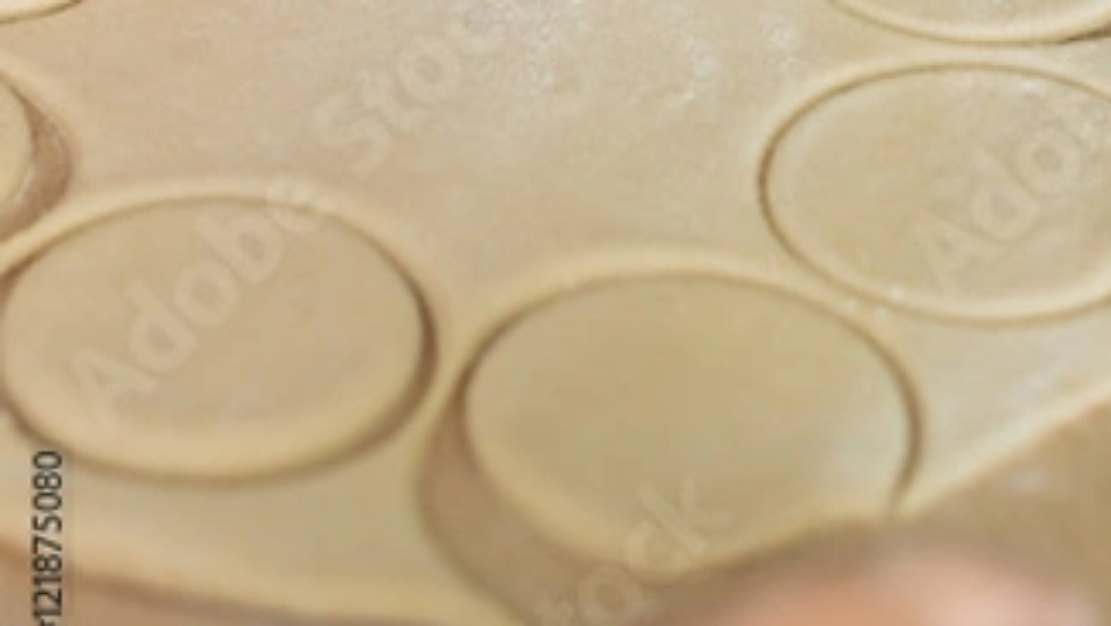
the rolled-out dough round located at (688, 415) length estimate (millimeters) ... 69
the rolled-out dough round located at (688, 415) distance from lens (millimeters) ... 691
